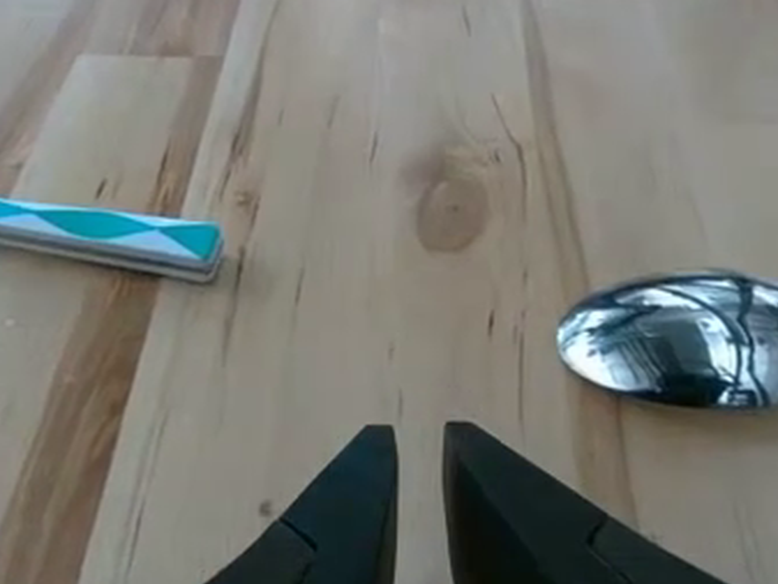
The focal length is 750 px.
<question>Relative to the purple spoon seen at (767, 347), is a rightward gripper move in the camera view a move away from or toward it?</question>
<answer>toward</answer>
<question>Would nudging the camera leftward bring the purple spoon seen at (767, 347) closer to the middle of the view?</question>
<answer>no</answer>
